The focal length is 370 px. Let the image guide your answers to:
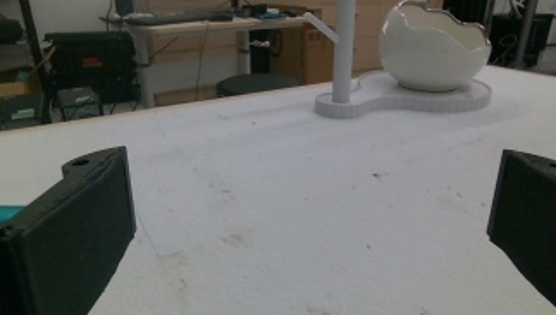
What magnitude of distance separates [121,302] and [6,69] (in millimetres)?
3095

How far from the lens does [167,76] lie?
7.098 feet

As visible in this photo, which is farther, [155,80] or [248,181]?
[155,80]

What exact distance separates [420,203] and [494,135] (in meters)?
0.175

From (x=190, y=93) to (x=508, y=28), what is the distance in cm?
356.1

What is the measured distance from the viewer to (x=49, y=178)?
28.6 cm

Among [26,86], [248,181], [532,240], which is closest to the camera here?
[532,240]

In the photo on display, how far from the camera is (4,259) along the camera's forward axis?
0.172ft

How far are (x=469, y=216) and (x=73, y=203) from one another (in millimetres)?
237

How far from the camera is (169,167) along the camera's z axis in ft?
0.993

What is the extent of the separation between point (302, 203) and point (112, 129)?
0.770ft

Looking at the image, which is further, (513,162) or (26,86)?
(26,86)

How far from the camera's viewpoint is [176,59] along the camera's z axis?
2184 millimetres

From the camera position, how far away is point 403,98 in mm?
439

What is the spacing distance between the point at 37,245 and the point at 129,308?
0.131 m

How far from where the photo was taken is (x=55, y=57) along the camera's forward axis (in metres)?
2.026

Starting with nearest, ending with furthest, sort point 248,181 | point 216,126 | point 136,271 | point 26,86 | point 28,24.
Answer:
point 136,271
point 248,181
point 216,126
point 26,86
point 28,24

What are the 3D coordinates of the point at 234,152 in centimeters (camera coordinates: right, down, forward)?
(-3.8, -0.5, 32.9)

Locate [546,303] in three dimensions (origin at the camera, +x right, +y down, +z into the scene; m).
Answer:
(0.124, 0.068, 0.176)

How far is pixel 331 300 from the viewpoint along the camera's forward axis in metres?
0.177

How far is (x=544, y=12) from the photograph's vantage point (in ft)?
13.216

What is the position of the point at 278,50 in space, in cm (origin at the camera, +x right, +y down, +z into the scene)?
(-0.1, -69.9, 241.8)

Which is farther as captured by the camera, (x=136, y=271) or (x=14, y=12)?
(x=14, y=12)
